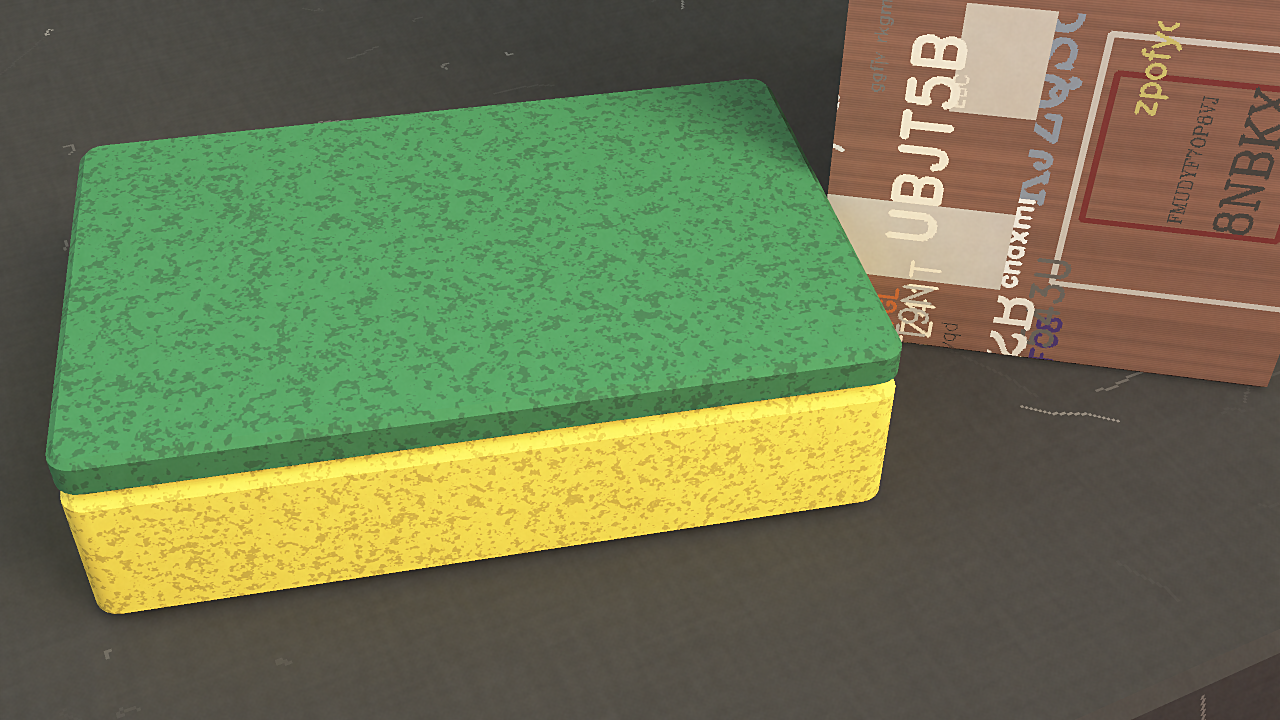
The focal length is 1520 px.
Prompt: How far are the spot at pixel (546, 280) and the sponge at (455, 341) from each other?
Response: 1.7 cm

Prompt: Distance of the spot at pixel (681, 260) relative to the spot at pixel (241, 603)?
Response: 7.3 cm

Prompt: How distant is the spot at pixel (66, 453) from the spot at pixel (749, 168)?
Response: 10.1 cm

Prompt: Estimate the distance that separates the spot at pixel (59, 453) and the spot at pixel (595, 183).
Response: 8.2 cm

